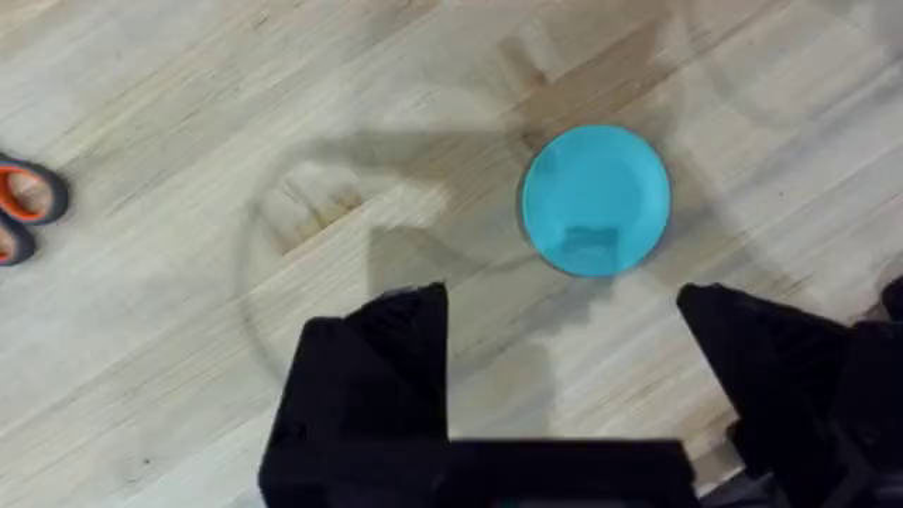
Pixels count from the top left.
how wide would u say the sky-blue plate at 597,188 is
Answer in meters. Around 0.115 m across.
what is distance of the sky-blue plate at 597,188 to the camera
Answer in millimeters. Around 395 mm.
